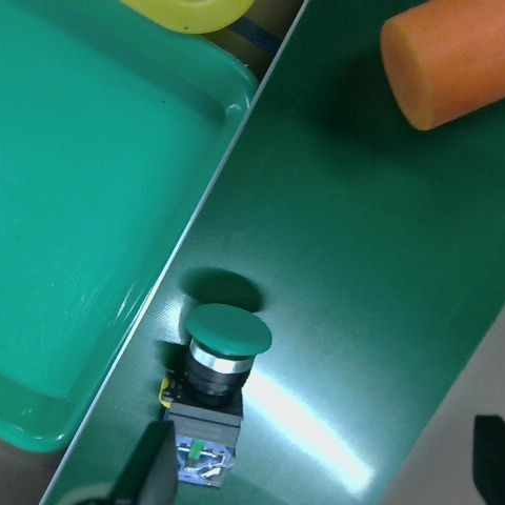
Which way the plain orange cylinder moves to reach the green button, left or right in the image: left.
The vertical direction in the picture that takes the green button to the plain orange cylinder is up.
